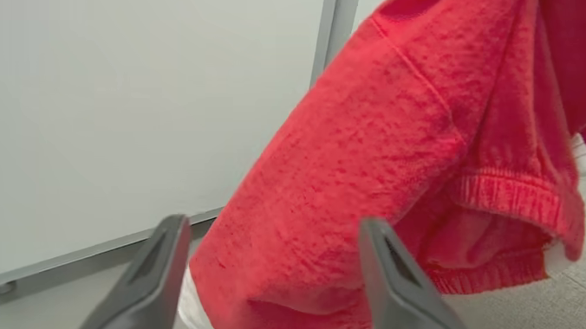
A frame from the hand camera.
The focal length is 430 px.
is the surface at (148, 122) more distant from the lens than the surface at (421, 115)
(yes/no)
yes
the depth at the surface at (527, 93)? (in centimeters) Reply in plain English.
The camera is 15.4 cm from the surface at (527, 93).
Quick one: depth of the surface at (341, 178)? (in centimeters) Reply in plain English.
About 17.2 cm from the camera.
